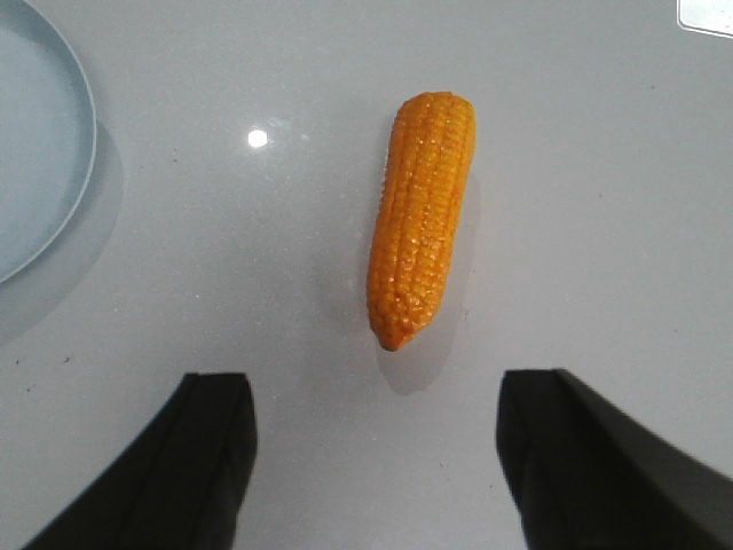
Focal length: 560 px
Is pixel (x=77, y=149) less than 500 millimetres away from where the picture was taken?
yep
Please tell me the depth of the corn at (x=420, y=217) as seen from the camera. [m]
around 0.268 metres
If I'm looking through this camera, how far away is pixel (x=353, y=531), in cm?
around 26.1 centimetres
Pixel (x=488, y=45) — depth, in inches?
around 14.0 inches
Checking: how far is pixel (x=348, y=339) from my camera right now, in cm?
around 29.0 centimetres
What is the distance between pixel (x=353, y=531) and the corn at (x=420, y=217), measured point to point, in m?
around 0.148 metres
